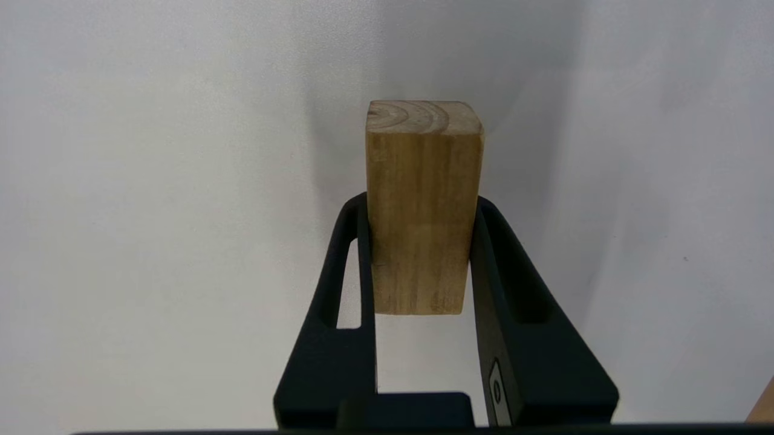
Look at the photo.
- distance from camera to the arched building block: 102 mm
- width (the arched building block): 28 mm
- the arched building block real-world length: 63 mm
